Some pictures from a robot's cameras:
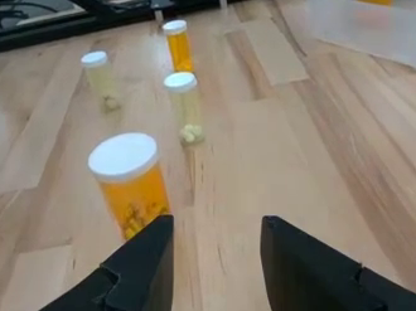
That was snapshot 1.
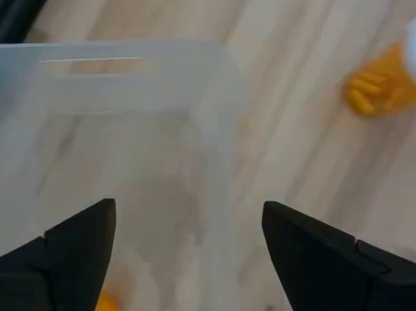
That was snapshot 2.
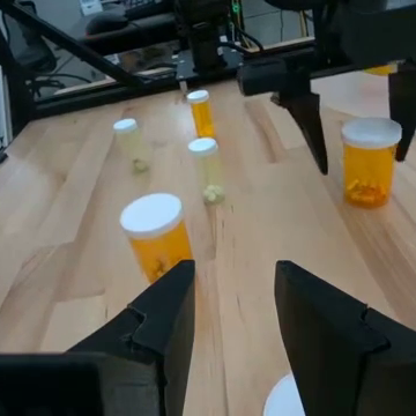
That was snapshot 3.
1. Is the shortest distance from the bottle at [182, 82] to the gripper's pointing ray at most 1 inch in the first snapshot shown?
Yes.
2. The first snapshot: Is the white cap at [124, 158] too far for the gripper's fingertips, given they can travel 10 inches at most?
No.
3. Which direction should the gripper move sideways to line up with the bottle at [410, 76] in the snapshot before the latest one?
Right.
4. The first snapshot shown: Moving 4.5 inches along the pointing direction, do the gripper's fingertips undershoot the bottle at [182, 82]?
Yes.
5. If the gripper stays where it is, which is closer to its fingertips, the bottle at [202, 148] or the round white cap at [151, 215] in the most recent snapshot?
The round white cap.
